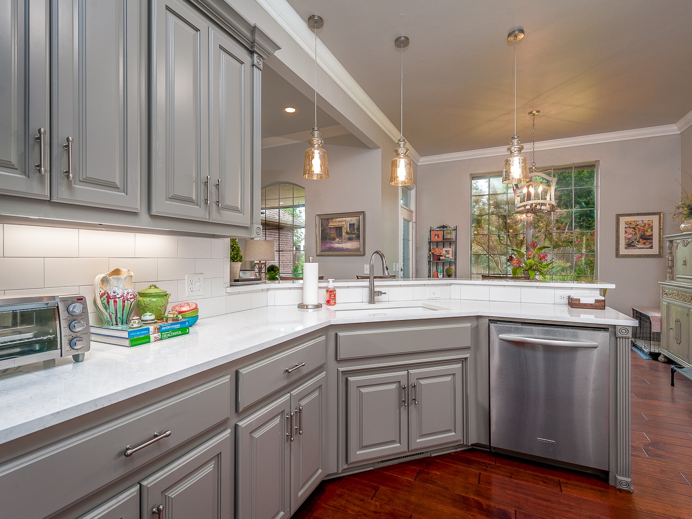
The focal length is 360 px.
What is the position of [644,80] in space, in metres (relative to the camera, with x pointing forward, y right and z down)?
(3.58, 2.97, -1.78)

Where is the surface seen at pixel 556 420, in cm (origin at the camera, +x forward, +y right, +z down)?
(201, 118, 90)

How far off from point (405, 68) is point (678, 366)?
13.9 feet

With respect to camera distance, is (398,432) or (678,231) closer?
(398,432)

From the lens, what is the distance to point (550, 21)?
105 inches

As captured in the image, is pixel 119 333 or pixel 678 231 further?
pixel 678 231

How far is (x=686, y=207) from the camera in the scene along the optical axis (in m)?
3.98

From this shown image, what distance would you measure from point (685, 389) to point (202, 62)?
4.57 metres

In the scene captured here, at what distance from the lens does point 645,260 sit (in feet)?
16.1

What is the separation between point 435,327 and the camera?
6.82 feet

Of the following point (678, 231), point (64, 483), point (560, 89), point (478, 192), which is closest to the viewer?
point (64, 483)

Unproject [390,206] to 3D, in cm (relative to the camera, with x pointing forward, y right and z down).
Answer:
(509, 64, -75)

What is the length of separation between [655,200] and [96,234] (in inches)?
246

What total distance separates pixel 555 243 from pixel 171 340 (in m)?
5.57

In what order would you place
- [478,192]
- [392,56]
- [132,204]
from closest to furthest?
1. [132,204]
2. [392,56]
3. [478,192]

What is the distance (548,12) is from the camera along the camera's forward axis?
2576 millimetres

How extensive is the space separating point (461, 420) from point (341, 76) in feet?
9.87

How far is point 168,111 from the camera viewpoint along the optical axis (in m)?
1.41

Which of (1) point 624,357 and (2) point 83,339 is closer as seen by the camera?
(2) point 83,339

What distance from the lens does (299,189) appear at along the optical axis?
5250mm

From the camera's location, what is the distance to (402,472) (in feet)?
6.66

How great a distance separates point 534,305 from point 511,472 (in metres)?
1.03
